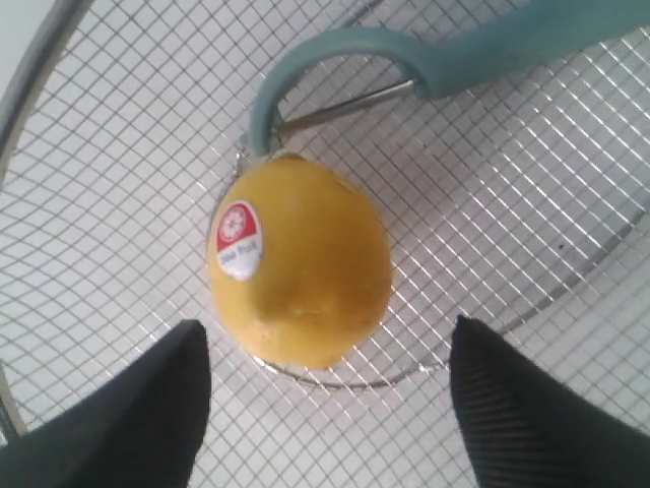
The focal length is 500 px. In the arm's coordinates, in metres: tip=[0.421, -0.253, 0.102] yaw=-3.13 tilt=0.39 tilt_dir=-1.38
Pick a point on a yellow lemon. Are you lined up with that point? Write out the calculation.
Yellow lemon: at (300, 261)
Spot straight below the gripper: (334, 339)
Gap right in the picture ≈ -0.009 m
Gap up in the picture ≈ 0.021 m
Picture right, in the arm's axes = (cos(yaw), sin(yaw)) = (cos(-3.13), sin(-3.13)) = (-1.000, -0.012)
Picture up, in the arm's axes = (-sin(yaw), cos(yaw)) = (0.012, -1.000)
Move = gap right × picture right + gap up × picture up = -0.009 × (-1.000, -0.012) + 0.021 × (0.012, -1.000) = (0.009, -0.021) m
Target = tip + move = (0.421, -0.253) + (0.009, -0.021) = (0.430, -0.274) m
Length of the move = √(0.009² + (-0.021)²) = 0.023 m
Lined up (within 0.02 m)? 0.023 ≥ 0.02, so no
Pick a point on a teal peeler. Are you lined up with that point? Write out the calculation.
Teal peeler: at (477, 51)
Spot straight below the gripper: (334, 339)
Gap right in the picture ≈ 0.046 m
Gap up in the picture ≈ 0.089 m
Picture right, in the arm's axes = (cos(yaw), sin(yaw)) = (cos(-3.13), sin(-3.13)) = (-1.000, -0.012)
Picture up, in the arm's axes = (-sin(yaw), cos(yaw)) = (0.012, -1.000)
Move = gap right × picture right + gap up × picture up = 0.046 × (-1.000, -0.012) + 0.089 × (0.012, -1.000) = (-0.045, -0.090) m
Target = tip + move = (0.421, -0.253) + (-0.045, -0.090) = (0.376, -0.343) m
Length of the move = √((-0.045)² + (-0.090)²) = 0.101 m
Lined up (within 0.02 m)? 0.101 ≥ 0.02, so no
